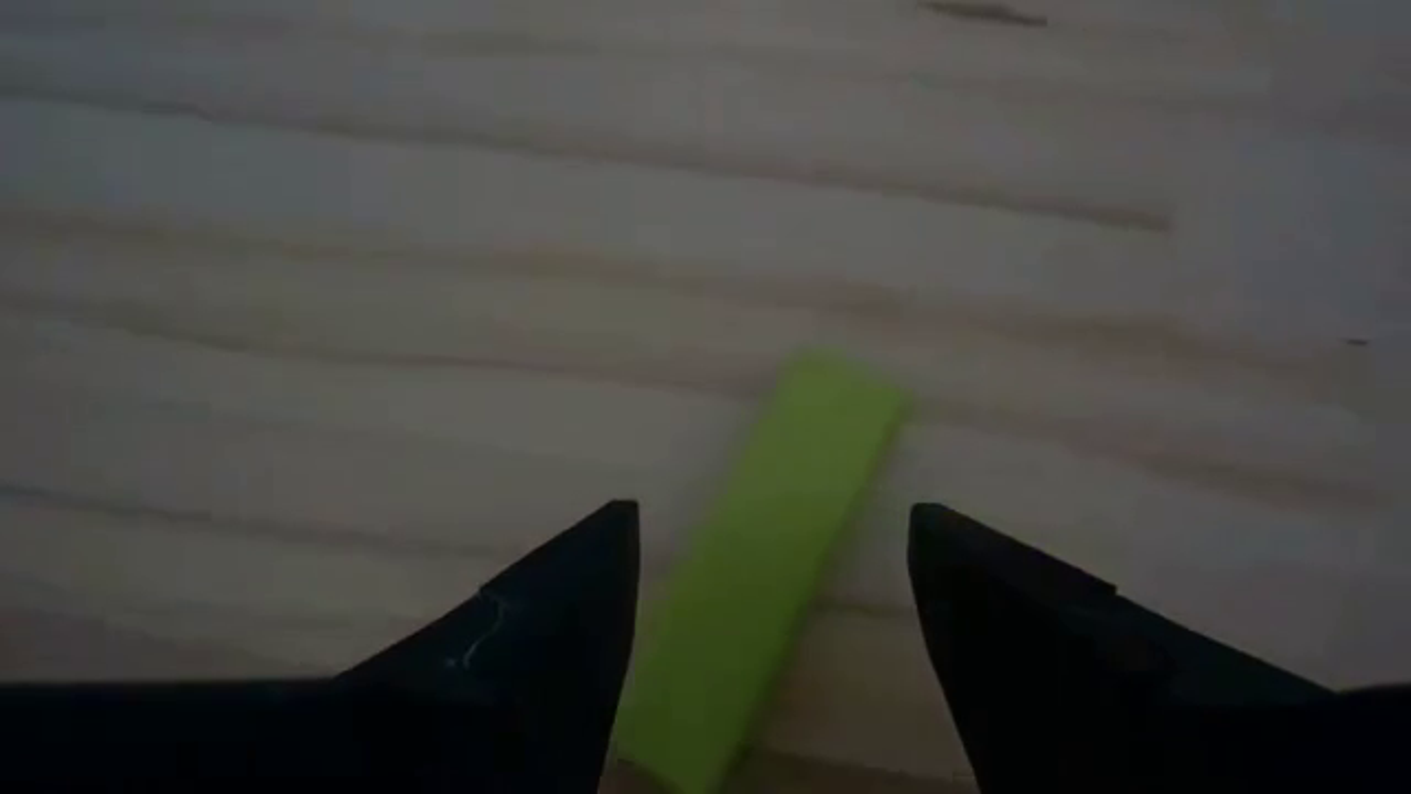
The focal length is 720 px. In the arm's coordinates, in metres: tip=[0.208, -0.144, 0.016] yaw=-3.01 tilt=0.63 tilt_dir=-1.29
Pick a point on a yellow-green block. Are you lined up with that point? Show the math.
Yellow-green block: at (803, 477)
Where the gripper would land if lowered straight down: (782, 533)
Offset right in the image ≈ 0.003 m
Offset up in the image ≈ 0.010 m
Image right, in the arm's axes = (cos(yaw), sin(yaw)) = (cos(-3.01), sin(-3.01)) = (-0.991, -0.131)
Image up, in the arm's axes = (-sin(yaw), cos(yaw)) = (0.131, -0.991)
Move = offset right * image right + offset up * image up = 0.003 * (-0.991, -0.131) + 0.010 * (0.131, -0.991) = (-0.002, -0.010) m
New position = tip + move = (0.208, -0.144) + (-0.002, -0.010) = (0.206, -0.154) m
Distance to move = sqrt((-0.002)^2 + (-0.010)^2) = 0.010 m
Lined up (within 0.02 m)? 0.010 < 0.02, so yes
